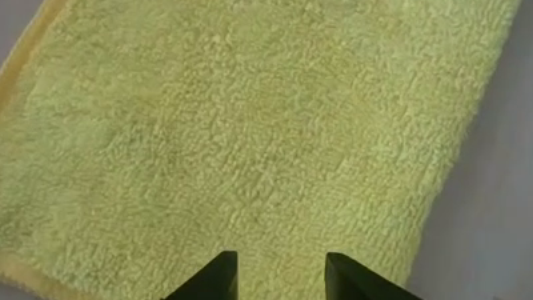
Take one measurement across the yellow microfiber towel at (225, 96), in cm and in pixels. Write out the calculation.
Physical size ≈ 15.2 cm
Edges: (41, 9), (435, 195)
Size in pixels = √((435 - 41)² + (195 - 9)²) = 436 px
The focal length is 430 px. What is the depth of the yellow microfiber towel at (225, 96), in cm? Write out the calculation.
Depth = focal length × physical size / size in pixels = 430 × 15.2 / 436 = 15.0 cm
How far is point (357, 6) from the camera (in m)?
0.157
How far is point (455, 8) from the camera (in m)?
0.158
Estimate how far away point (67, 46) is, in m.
0.145
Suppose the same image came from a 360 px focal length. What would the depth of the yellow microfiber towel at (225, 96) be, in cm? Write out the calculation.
Depth = focal length × physical size / size in pixels = 360 × 15.2 / 436 = 12.6 cm
